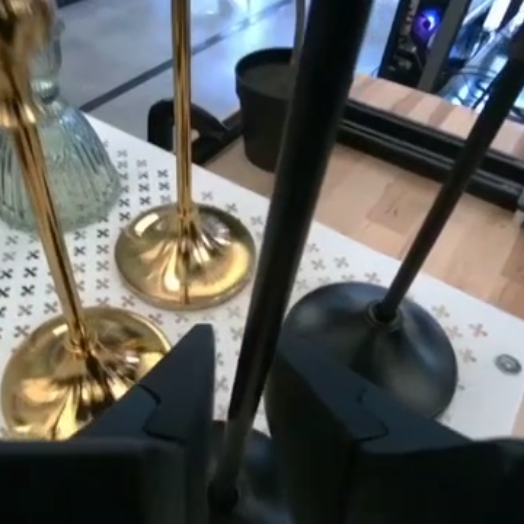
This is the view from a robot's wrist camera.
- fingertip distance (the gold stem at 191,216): 11.1 cm
